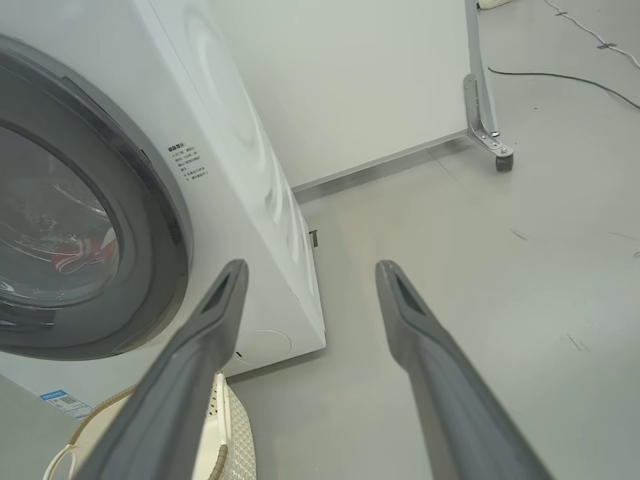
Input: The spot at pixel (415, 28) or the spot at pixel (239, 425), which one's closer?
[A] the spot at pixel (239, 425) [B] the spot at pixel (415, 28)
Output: [A] the spot at pixel (239, 425)
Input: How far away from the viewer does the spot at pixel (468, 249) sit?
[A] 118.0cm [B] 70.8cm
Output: [B] 70.8cm
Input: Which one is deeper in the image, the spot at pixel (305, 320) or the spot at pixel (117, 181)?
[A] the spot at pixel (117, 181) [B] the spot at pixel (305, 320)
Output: [B] the spot at pixel (305, 320)
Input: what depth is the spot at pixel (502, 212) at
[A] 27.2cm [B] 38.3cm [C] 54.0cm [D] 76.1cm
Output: [D] 76.1cm
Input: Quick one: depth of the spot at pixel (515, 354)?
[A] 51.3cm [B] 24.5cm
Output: [A] 51.3cm
